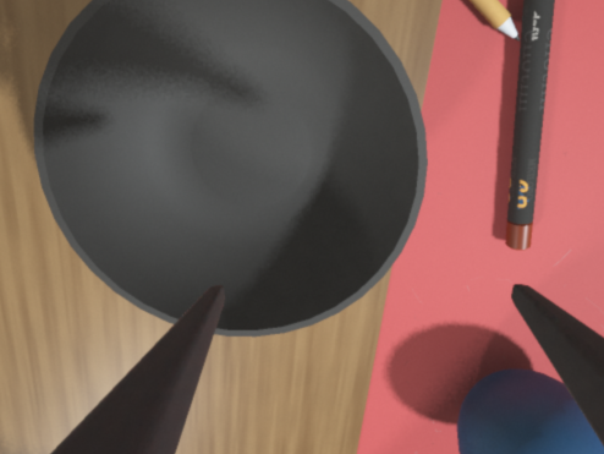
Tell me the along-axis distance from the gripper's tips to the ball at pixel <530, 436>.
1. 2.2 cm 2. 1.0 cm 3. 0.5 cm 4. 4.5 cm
4. 4.5 cm
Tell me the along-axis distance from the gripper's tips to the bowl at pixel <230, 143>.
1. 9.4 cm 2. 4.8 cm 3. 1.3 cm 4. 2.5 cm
1. 9.4 cm
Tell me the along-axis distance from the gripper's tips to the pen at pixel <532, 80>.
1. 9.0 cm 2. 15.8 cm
1. 9.0 cm
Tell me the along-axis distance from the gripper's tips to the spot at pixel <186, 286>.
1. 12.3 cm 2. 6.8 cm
2. 6.8 cm
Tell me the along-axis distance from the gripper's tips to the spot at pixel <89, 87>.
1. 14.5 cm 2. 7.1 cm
2. 7.1 cm
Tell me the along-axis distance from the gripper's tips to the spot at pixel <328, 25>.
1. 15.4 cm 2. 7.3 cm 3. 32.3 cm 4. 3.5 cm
2. 7.3 cm
